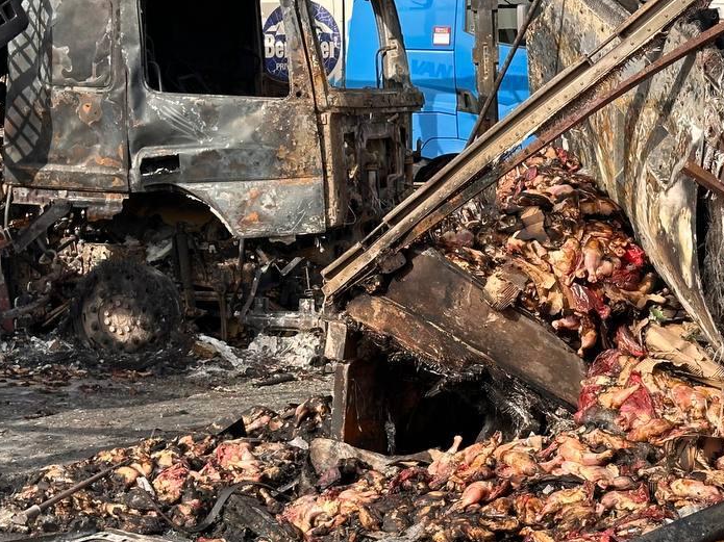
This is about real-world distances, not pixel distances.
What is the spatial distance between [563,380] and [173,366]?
420 cm

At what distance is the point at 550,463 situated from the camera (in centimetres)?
560

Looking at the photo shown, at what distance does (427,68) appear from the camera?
46.3 ft

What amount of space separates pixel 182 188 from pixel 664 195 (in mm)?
4465

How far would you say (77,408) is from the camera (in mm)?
8671

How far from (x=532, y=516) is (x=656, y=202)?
1381mm

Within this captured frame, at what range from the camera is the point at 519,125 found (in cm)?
550

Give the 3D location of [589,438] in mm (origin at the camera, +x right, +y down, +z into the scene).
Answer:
(952, 703, 5637)

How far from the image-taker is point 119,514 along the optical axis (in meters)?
6.19

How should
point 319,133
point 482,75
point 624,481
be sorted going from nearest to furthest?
1. point 624,481
2. point 319,133
3. point 482,75

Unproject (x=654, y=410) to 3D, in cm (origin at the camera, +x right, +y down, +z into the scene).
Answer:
(123, 59, 564)

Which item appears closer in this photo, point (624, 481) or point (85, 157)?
point (624, 481)

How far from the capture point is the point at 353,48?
1456 centimetres

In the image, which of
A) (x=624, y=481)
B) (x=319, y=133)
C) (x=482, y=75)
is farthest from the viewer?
(x=482, y=75)

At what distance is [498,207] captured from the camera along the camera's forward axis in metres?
6.84

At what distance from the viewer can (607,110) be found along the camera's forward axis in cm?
608

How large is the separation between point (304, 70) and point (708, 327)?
4253 mm

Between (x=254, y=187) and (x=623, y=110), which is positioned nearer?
(x=623, y=110)

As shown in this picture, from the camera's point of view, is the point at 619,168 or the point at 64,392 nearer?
the point at 619,168

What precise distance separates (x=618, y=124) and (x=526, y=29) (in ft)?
3.41

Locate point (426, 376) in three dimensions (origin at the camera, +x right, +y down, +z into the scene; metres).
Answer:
(0.32, 0.52, 6.74)

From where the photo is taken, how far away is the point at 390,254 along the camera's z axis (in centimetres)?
611

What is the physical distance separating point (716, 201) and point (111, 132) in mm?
5170
